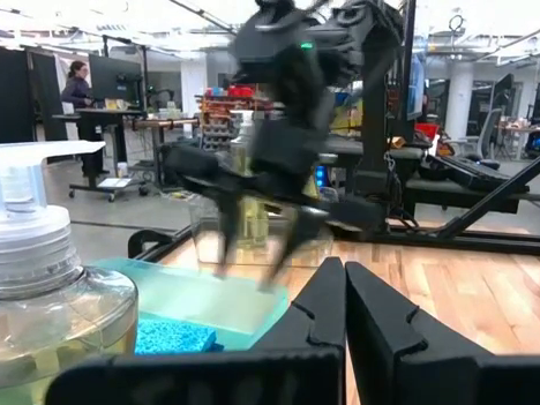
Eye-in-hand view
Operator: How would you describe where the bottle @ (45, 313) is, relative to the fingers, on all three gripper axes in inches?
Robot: 3.9 in left, 0.7 in down, 0.3 in forward.
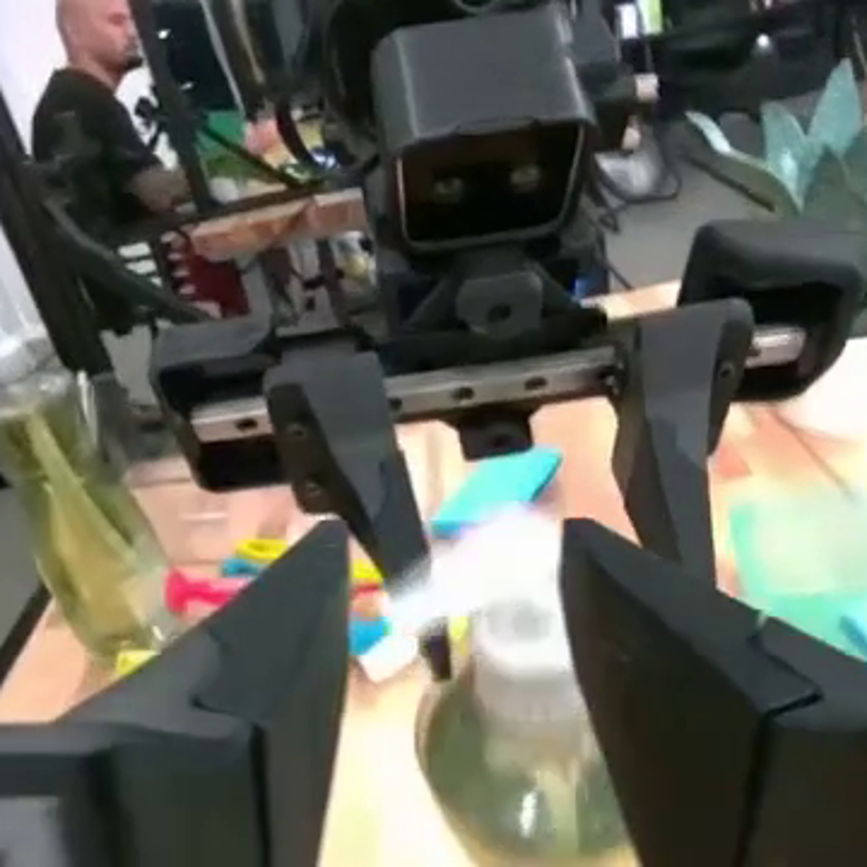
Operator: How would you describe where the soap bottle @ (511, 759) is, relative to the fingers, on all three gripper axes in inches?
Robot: 0.5 in right, 2.4 in down, 1.1 in forward.
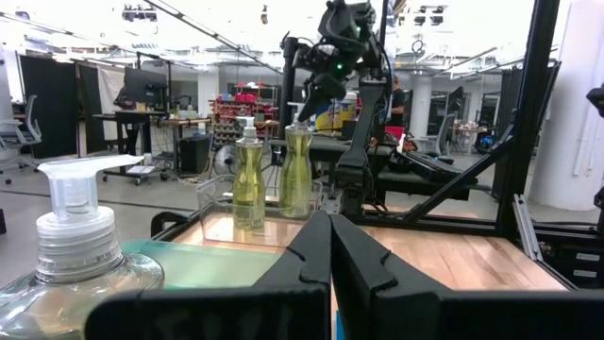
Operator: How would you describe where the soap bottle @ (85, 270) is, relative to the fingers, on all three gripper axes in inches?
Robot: 4.0 in left, 1.1 in down, 0.4 in forward.
